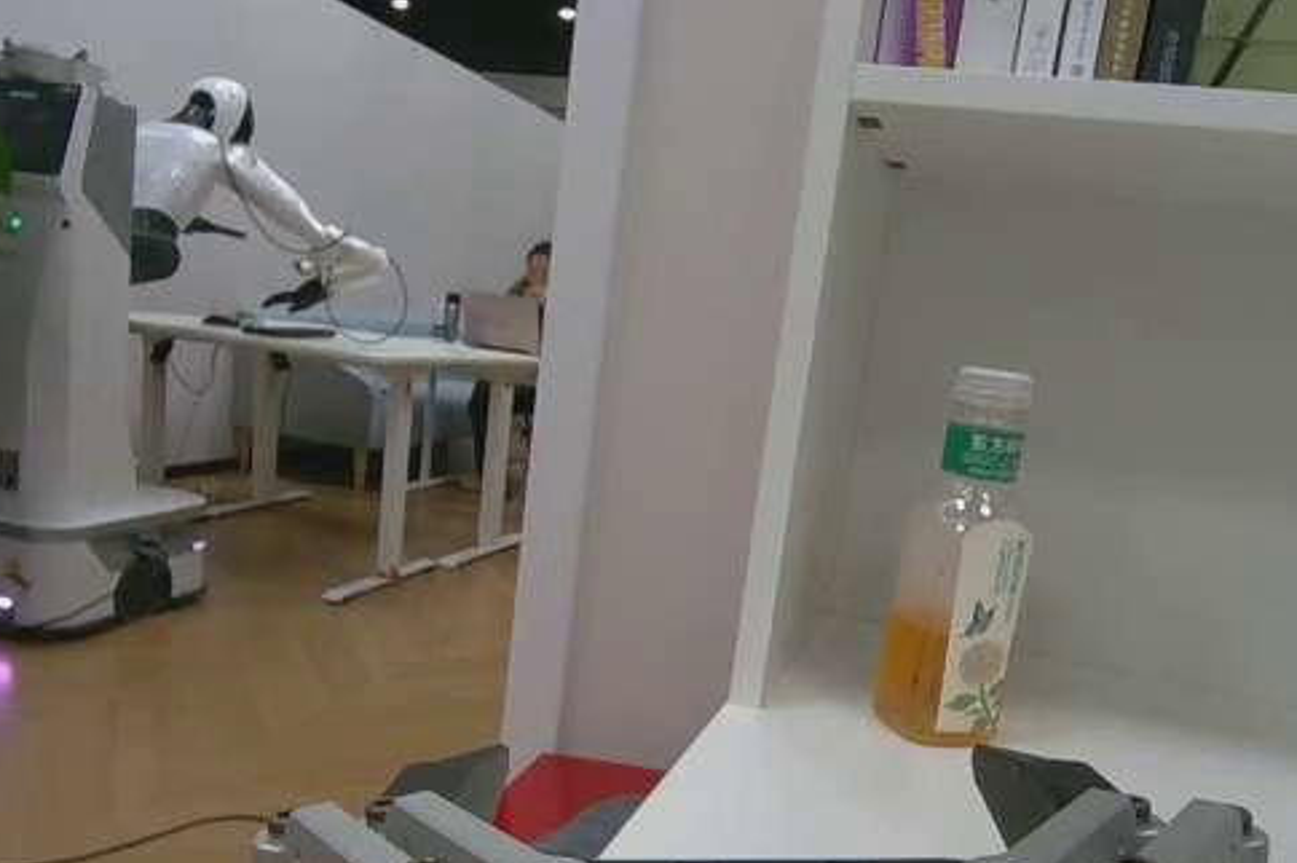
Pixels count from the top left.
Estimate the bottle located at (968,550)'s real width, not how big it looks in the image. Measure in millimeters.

64

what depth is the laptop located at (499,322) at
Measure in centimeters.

441.1

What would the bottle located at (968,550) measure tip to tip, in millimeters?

202

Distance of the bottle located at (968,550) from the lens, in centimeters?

54.7

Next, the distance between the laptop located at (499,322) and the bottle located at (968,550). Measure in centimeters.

407.0

